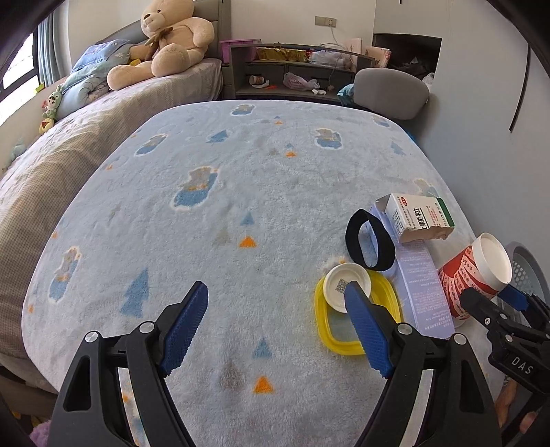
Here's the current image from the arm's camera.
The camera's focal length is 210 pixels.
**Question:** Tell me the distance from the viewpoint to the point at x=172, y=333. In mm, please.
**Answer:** It's 70 millimeters away.

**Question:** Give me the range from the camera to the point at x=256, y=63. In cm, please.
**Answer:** 109.3 centimeters, roughly.

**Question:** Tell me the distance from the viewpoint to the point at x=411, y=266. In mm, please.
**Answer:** 155 millimeters, roughly.

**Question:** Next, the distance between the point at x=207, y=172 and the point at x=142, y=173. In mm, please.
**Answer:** Around 121 millimeters.

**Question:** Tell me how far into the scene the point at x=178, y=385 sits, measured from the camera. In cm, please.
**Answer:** About 12.0 centimeters from the camera.

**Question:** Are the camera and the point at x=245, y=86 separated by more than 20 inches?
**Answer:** Yep.

